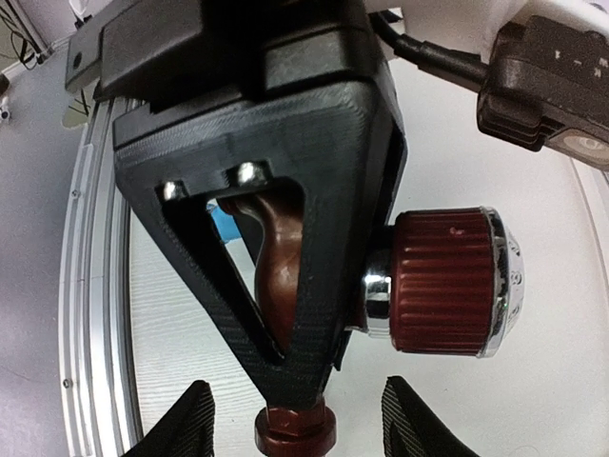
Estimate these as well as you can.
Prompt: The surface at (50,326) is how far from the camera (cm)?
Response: 30.5

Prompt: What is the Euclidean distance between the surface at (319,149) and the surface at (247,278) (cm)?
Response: 28.8

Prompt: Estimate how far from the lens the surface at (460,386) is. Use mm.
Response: 275

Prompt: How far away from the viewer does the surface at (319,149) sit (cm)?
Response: 5.6

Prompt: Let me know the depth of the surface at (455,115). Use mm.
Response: 411

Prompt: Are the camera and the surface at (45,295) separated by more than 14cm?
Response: Yes

